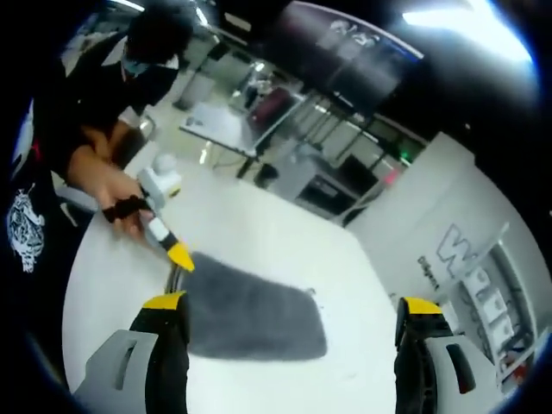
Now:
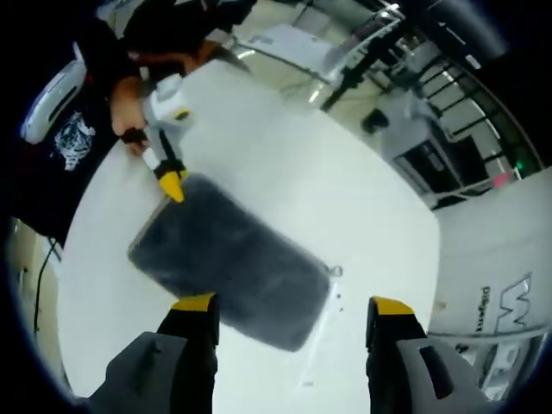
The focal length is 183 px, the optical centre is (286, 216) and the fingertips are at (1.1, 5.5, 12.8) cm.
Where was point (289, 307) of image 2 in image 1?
[301, 326]
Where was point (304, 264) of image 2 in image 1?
[293, 294]
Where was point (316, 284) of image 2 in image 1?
[307, 305]
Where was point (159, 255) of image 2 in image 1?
[196, 325]
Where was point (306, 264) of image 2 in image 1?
[295, 294]
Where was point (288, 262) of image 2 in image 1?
[284, 297]
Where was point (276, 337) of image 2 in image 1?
[306, 353]
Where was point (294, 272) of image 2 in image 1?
[291, 302]
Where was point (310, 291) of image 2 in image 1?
[307, 311]
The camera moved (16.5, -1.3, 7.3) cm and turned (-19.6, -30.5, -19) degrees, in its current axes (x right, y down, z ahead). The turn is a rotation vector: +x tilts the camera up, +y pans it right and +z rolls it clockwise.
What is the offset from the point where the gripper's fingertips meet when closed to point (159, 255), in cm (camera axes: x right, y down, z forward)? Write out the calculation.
Same point in image 1: (196, 325)
Lens distortion: significant, but it mostly cancels in the depth
With the camera's turn undone = (196, 325) rotated by (19.6, 30.5, 19) degrees = (288, 232)
Parallax in x = 288 - 159 = 129 px
Pixels from centre = 288 - 286 = 2 px
Depth = (focal length * move right - pixels from centre * move ahead) / parallax = (183 * 16.5 - 2 * 7.3) / 129 = (3019.5 - 14.6) / 129 = 3004.9 / 129 = 23.3 cm
Right of the camera ≈ -19.9 cm
Down from the camera ≈ 6.2 cm
Offset = (right, down, depth) - fingertips = (-19.9, 6.2, 23.3) - (1.1, 5.5, 12.8) = (-21.0, 0.7, 10.5) cm
Between the fingers? no
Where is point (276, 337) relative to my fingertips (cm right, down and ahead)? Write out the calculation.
Same point in image 1: (306, 353)
Lens distortion: too large to triangulate
Depth ≈ 28.3 cm
Right of the camera ≈ -1.8 cm
Down from the camera ≈ 22.3 cm
Offset = (right, down, depth) - fingertips = (-1.8, 22.3, 28.3) - (1.1, 5.5, 12.8) = (-2.9, 16.8, 15.5) cm
Between the fingers? no
